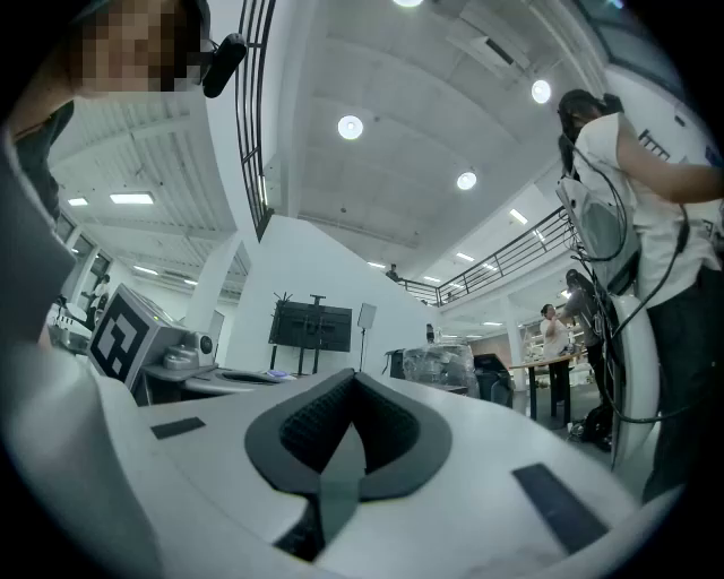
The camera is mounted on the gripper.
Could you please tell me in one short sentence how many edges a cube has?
A cube has twelve edges.
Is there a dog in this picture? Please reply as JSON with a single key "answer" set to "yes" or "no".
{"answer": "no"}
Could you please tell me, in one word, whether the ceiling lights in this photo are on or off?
On
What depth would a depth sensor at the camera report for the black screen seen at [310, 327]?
2.36 m
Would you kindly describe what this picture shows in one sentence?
A wide-angle view over a white gripper with dark jaws shows a large white indoor space with people, equipment, tables and an upper level with black railings.
